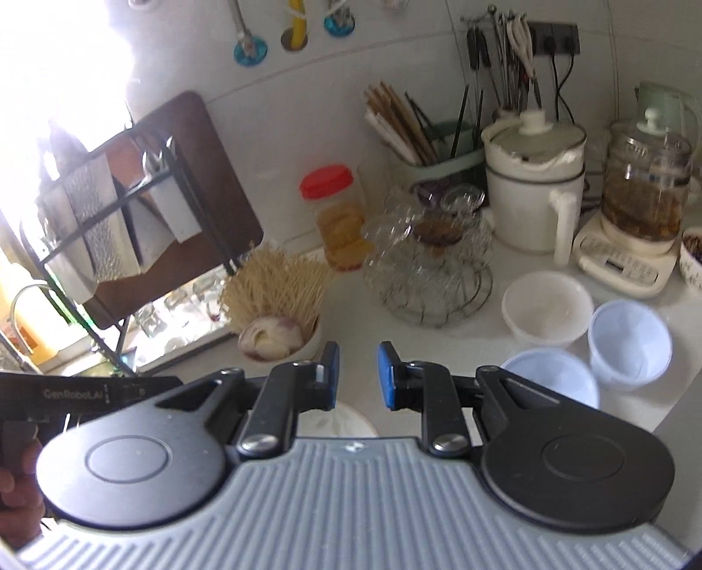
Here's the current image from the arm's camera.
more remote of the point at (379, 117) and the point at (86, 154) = the point at (379, 117)
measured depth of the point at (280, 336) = 364 mm
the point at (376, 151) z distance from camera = 577 mm
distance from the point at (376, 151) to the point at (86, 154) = 487 mm
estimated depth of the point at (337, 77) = 493 mm
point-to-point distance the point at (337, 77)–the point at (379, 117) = 130 mm
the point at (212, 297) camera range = 528 mm
